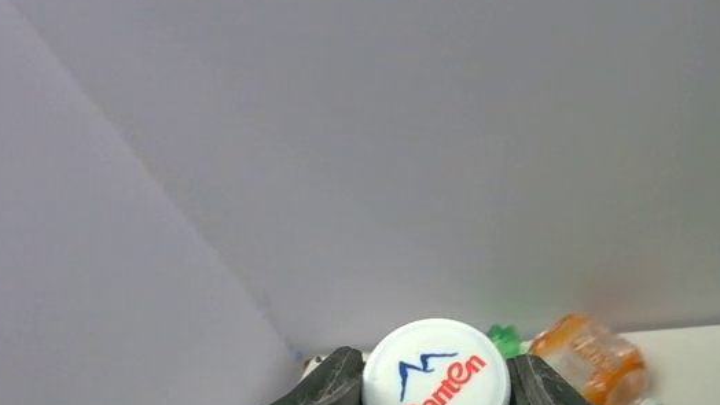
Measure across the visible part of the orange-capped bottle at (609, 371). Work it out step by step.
True span ≈ 15.4 cm
Opposite edges: (556, 325), (641, 399)
Span in the image = √((641 - 556)² + (399 - 325)²) = 113 px
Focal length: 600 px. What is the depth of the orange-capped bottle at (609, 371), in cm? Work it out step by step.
Distance = focal length × true span / span in the image = 600 × 15.4 / 113 = 81.8 cm
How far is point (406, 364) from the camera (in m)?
0.125
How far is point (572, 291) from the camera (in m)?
0.889
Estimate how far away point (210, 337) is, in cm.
100.8
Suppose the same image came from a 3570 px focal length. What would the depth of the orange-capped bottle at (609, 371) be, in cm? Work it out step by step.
Distance = focal length × true span / span in the image = 3570 × 15.4 / 113 = 486.5 cm
